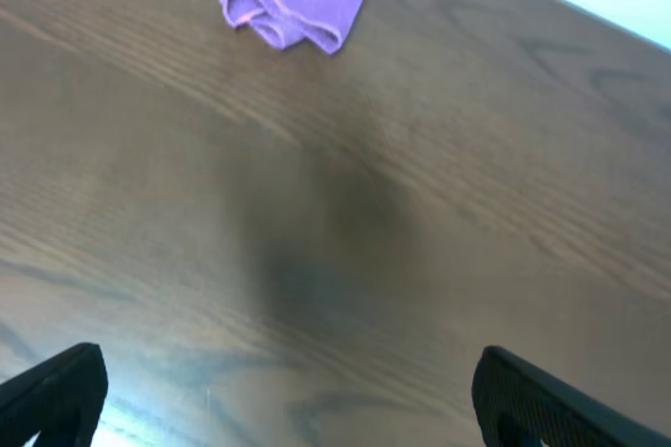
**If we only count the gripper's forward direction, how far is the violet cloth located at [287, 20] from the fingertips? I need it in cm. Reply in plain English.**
The along-axis distance from the fingertips to the violet cloth located at [287, 20] works out to 35.4cm.

